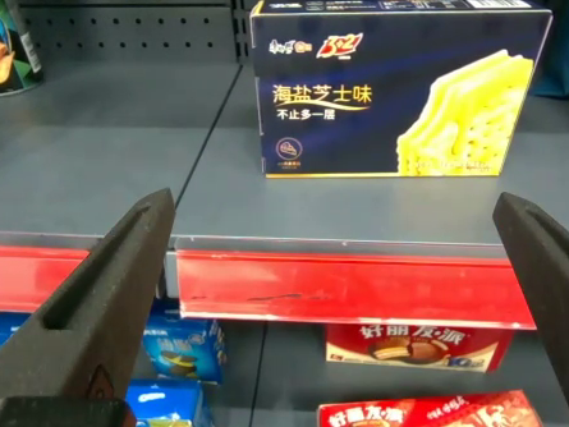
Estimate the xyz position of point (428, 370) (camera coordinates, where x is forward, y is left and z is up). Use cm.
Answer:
(60.5, -21.5, -23.2)

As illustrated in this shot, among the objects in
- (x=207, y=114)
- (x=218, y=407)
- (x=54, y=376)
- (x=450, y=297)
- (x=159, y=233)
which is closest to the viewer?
(x=54, y=376)

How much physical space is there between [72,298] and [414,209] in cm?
22.0

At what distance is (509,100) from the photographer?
0.259 meters

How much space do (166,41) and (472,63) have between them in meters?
0.351

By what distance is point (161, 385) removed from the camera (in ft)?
1.618

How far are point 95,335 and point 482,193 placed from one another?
26.0 cm

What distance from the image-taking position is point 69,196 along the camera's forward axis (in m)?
0.286

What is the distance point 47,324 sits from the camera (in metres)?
0.077

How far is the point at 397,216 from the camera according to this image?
0.257 meters

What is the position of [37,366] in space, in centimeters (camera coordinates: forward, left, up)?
(6.7, 3.9, -2.4)

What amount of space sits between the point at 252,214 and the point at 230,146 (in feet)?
0.280

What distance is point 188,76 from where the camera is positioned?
17.28 inches

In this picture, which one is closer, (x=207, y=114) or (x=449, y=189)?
(x=449, y=189)

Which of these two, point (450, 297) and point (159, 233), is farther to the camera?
point (450, 297)

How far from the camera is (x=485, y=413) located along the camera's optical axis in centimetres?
46.1

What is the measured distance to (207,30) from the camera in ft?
1.542

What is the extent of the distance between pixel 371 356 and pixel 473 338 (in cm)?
14.8

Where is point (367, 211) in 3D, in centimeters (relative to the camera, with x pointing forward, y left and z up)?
(26.3, -5.3, 0.1)

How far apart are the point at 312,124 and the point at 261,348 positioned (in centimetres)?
46.0

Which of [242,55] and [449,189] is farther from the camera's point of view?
[242,55]

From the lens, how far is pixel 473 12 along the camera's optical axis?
24.0cm

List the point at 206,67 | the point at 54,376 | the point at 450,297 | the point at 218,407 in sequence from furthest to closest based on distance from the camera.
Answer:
the point at 218,407 → the point at 206,67 → the point at 450,297 → the point at 54,376
